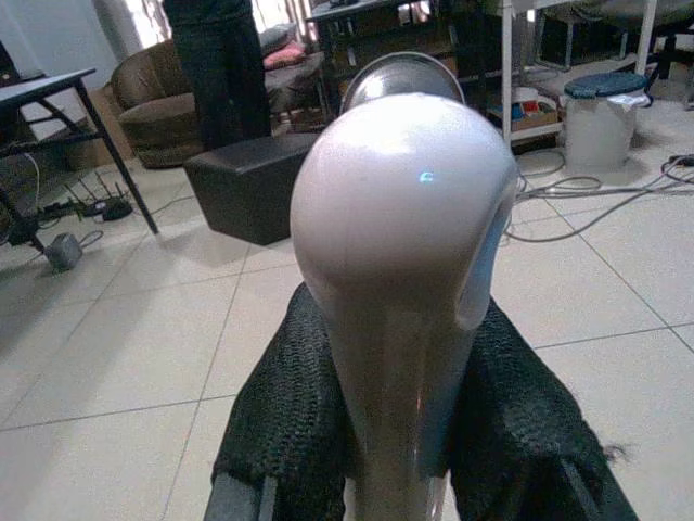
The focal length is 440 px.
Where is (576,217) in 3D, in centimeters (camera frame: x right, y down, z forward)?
(65.1, -13.0, 127.6)

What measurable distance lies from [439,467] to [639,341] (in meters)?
0.991

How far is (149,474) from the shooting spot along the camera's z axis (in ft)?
2.761

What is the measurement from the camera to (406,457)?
0.221 feet

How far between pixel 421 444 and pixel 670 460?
843mm

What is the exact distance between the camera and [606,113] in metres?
1.347

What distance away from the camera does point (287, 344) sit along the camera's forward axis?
68 mm

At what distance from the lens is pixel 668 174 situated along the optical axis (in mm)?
1371

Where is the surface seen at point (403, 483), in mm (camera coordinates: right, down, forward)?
(9, 36, 73)

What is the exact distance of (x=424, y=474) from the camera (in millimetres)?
74

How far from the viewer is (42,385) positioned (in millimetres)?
1114

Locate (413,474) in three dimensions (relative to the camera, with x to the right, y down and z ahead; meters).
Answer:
(0.010, 0.035, 0.072)

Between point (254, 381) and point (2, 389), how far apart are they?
1.419 m

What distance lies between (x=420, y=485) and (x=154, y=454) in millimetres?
963

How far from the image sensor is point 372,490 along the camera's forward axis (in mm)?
74

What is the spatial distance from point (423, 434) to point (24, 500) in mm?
1096

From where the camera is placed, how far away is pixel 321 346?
65 millimetres

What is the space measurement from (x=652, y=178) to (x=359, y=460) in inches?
64.38
